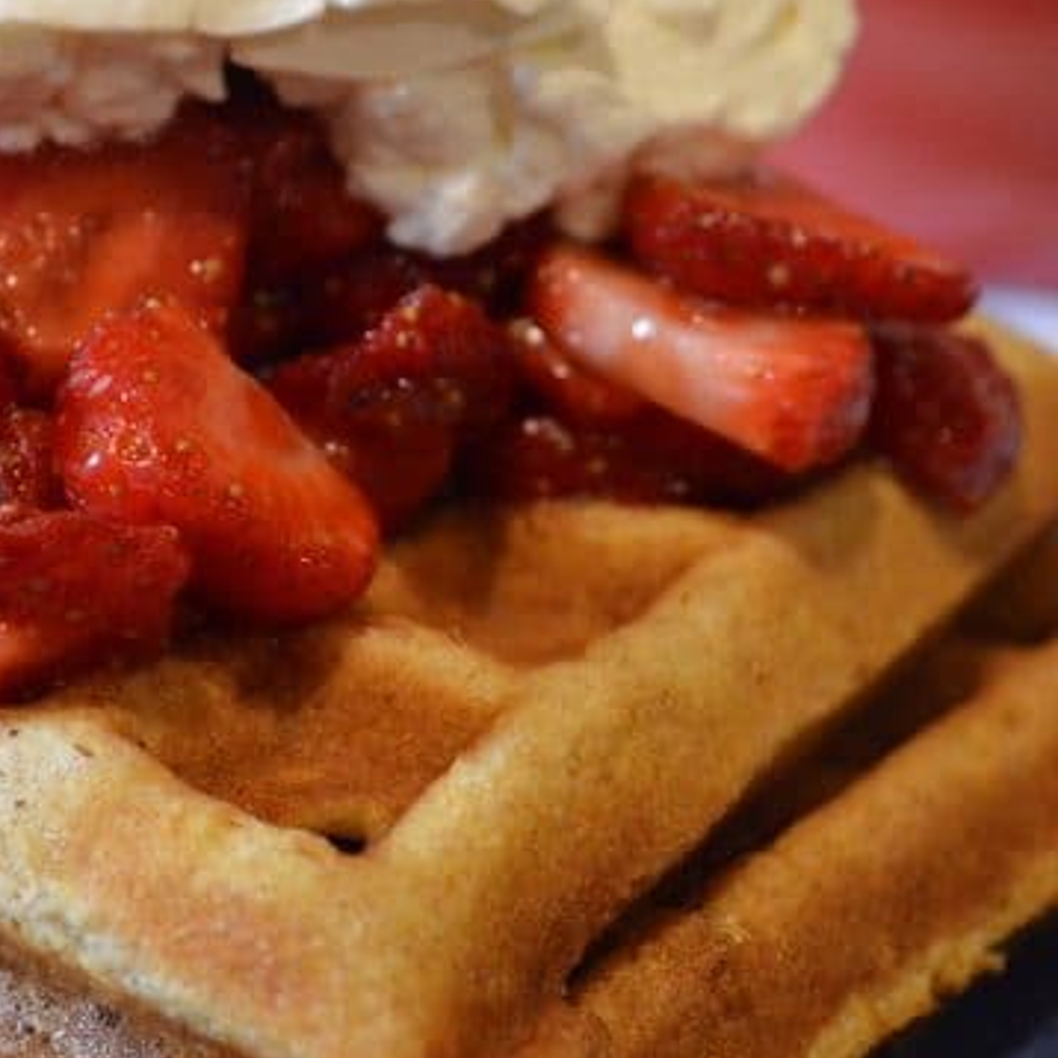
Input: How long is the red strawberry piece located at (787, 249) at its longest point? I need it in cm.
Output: 3.0 cm
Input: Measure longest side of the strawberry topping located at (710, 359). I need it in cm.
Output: 2.9 cm
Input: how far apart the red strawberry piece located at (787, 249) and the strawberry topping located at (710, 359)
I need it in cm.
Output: 1.4 cm
